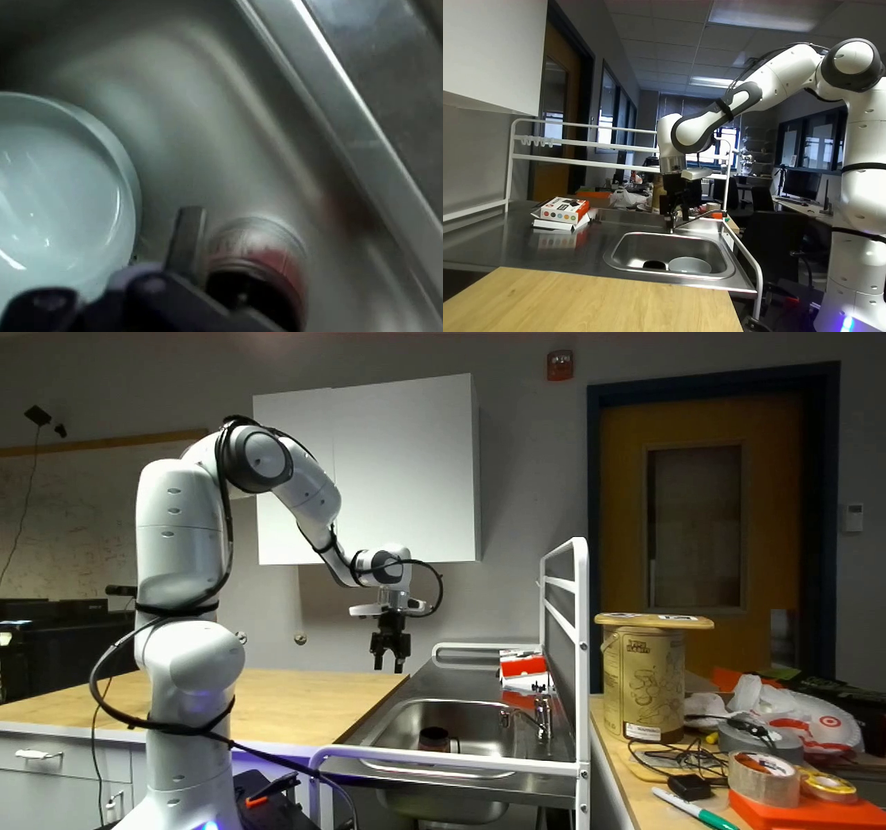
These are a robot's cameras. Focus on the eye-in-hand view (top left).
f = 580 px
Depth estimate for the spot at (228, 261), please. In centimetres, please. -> 39 centimetres.
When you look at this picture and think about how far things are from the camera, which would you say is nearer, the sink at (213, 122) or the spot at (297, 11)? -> The spot at (297, 11).
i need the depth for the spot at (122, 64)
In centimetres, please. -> 46 centimetres.
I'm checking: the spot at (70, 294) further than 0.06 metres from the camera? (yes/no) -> Yes.
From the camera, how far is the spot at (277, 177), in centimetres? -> 46 centimetres.
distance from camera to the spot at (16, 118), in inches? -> 19 inches.
